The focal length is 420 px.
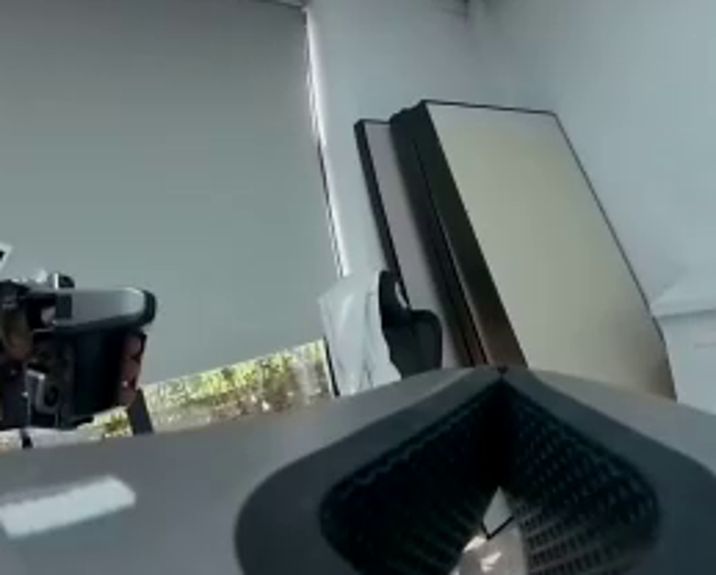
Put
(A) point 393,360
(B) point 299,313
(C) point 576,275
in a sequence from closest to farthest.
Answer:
(A) point 393,360
(C) point 576,275
(B) point 299,313

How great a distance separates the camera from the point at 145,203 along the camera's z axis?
5.598 ft

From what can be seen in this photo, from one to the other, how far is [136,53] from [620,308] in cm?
242.7

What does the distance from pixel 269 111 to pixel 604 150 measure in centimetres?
167.7

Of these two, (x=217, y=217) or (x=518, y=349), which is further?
(x=217, y=217)

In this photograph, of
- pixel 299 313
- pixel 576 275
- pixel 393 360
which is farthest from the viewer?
pixel 299 313

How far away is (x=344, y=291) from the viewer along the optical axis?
1.514 metres

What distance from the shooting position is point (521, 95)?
212.7 centimetres

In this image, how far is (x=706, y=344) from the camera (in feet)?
3.863

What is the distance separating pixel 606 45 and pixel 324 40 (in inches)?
57.10

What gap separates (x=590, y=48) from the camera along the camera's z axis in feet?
5.455

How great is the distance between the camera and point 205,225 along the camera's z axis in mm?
1820

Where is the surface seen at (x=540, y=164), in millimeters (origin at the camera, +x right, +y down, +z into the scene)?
(830, -554, 1759)

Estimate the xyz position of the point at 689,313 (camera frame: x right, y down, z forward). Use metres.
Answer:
(1.126, 0.165, 1.194)

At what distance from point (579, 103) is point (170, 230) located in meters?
2.025

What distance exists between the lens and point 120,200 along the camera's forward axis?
1.665 metres

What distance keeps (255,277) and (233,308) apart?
15.7 cm

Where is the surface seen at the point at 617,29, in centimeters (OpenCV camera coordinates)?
(122.1, -124.2, 149.7)

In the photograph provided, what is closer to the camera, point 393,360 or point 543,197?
point 393,360

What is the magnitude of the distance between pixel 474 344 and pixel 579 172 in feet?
3.504

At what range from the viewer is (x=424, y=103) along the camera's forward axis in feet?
5.164

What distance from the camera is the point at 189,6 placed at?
173.5cm

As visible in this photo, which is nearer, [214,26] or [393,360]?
[393,360]
